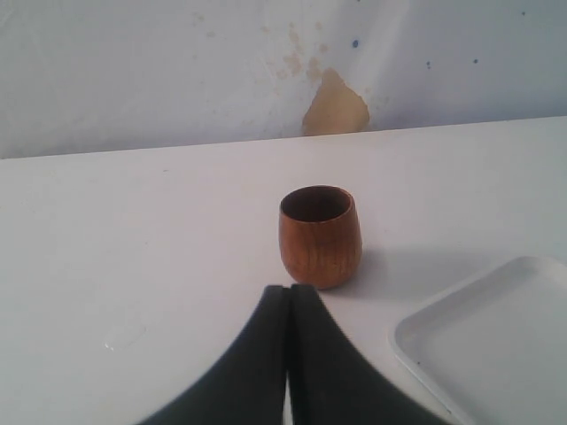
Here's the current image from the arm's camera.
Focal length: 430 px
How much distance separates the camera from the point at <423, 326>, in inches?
13.5 in
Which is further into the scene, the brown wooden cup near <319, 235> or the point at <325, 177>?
the point at <325, 177>
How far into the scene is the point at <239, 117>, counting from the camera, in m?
0.734 m
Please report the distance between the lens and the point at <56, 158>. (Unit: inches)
30.8 in
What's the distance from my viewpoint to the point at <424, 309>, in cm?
34.4 cm
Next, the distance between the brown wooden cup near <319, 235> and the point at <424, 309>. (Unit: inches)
3.9 in
